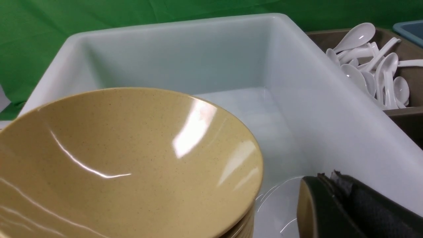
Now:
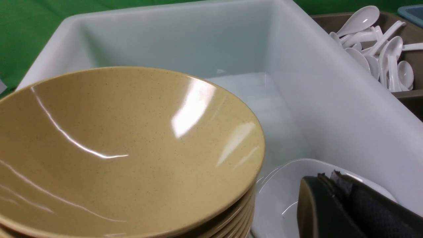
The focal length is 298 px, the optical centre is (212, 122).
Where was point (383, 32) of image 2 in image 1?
[379, 48]
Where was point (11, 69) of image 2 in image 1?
[15, 85]
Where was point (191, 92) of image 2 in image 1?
[192, 112]
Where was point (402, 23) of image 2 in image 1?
[397, 40]
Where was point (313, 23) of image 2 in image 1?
[310, 42]
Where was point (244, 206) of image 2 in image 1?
[243, 226]
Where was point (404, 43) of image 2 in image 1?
[400, 59]
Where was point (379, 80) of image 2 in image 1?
[375, 97]
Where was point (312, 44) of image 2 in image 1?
[309, 62]
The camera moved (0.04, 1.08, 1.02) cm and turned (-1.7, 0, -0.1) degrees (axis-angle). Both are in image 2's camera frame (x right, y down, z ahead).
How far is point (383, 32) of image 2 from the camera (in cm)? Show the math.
Same point in image 1: (379, 48)
Lens distortion: small
With the camera's turn undone = (379, 48) rotated by (1.7, 0, 0.1) degrees = (380, 39)
Shift in y = 39 - 32 = 7 px, too small to triangulate
Estimated depth ~ 62.3 cm
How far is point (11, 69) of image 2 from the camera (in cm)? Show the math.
Same point in image 1: (15, 85)
Lens distortion: small
With the camera's turn undone = (15, 85) rotated by (1.7, 0, 0.1) degrees = (14, 76)
Shift in y = 76 - 69 = 7 px, too small to triangulate
Estimated depth ~ 57.4 cm
